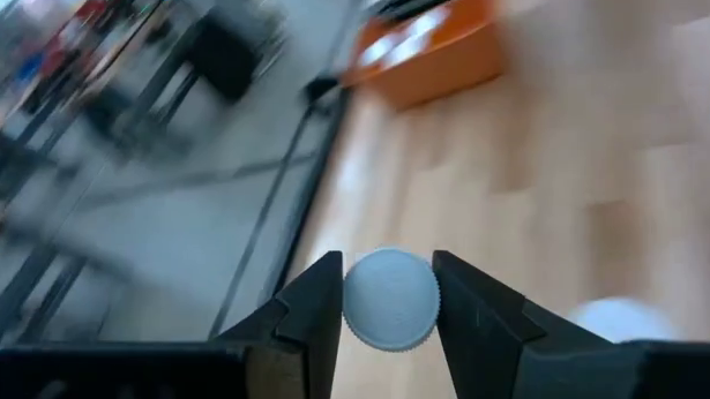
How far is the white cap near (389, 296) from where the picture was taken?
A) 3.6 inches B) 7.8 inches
A) 3.6 inches

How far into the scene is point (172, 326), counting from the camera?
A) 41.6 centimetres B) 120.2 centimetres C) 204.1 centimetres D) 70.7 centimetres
C) 204.1 centimetres

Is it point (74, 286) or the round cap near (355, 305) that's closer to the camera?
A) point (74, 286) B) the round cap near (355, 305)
B) the round cap near (355, 305)

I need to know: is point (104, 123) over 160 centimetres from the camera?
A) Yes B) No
A) Yes

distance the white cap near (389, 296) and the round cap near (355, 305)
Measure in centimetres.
0.9 centimetres.

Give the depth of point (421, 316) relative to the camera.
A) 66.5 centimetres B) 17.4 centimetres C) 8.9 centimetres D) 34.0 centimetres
C) 8.9 centimetres

